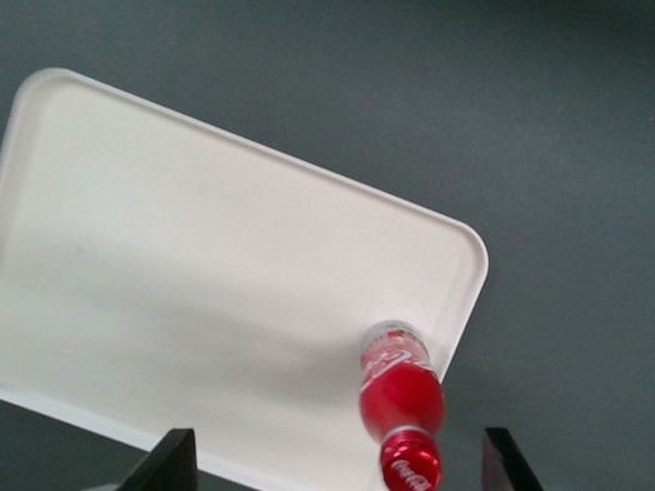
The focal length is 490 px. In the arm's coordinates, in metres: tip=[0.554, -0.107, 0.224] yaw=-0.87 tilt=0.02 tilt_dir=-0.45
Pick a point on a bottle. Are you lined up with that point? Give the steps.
Bottle: pixel (402, 407)
Spot straight below the gripper: (349, 303)
Error right in the image ≈ 0.029 m
Error up in the image ≈ -0.032 m
Image right, in the arm's axes = (cos(yaw), sin(yaw)) = (cos(-0.87), sin(-0.87)) = (0.645, -0.764)
Image up, in the arm's axes = (-sin(yaw), cos(yaw)) = (0.764, 0.645)
Move = error right × image right + error up × image up = 0.029 × (0.645, -0.764) + (-0.032) × (0.764, 0.645) = (-0.006, -0.043) m
Goal = tip + move = (0.554, -0.107) + (-0.006, -0.043) = (0.548, -0.150) m
Length of the move = √((-0.006)² + (-0.043)²) = 0.043 m
Lined up (within 0.02 m)? 0.043 ≥ 0.02, so no
